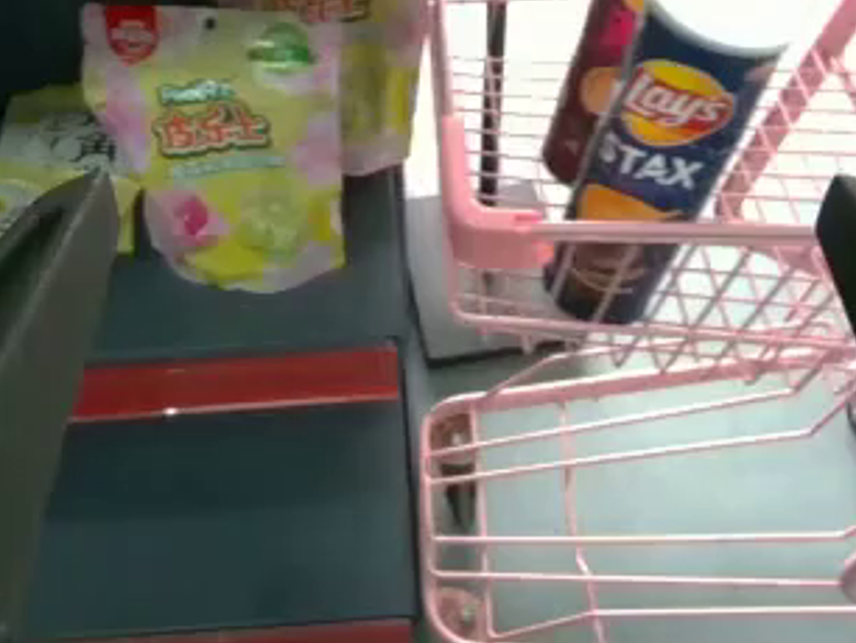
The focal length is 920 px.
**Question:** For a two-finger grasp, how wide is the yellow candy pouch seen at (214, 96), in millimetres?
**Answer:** about 148 millimeters

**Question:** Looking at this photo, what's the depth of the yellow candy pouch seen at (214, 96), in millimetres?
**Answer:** about 586 millimeters

